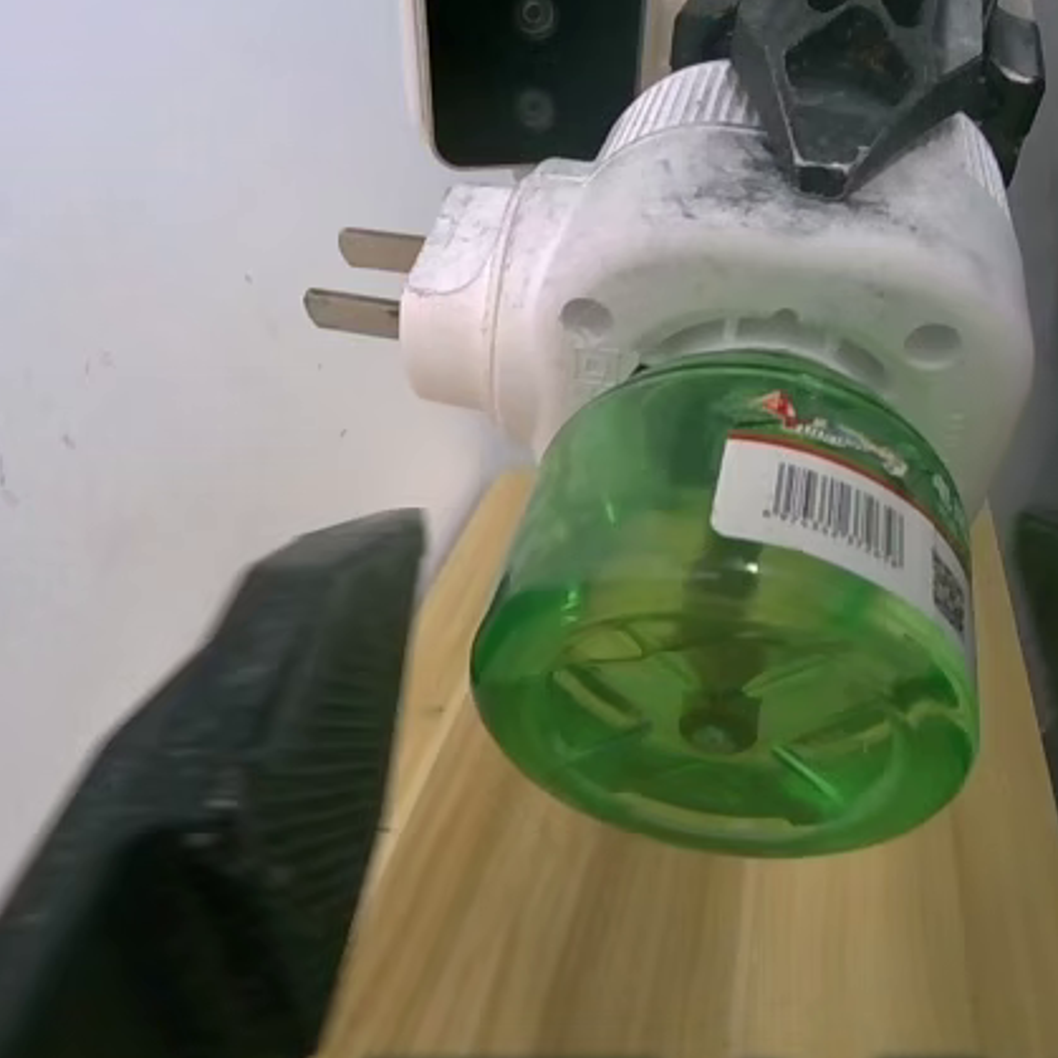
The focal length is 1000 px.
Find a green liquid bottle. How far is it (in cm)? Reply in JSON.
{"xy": [723, 652], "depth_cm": 8.4}
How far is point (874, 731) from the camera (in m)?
0.089
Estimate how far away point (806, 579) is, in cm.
8.0
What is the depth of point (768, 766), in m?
0.094
